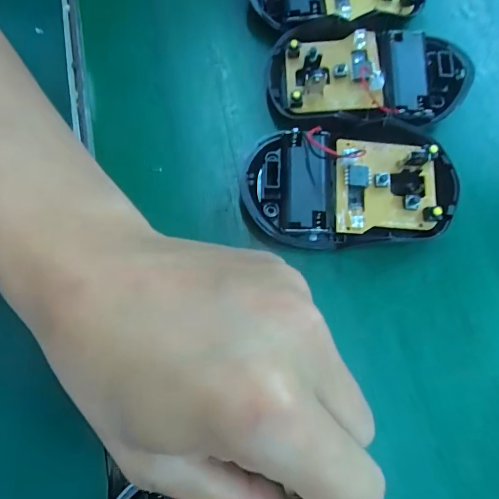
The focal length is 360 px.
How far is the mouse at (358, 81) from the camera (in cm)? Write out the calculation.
Edge pixels: (267, 74), (475, 74)
Actual size ≈ 10.4 cm
Apparent size = 475 - 267 = 208 px
Distance from the camera = focal length · actual size / apparent size = 360 · 10.4 / 208 = 18.0 cm
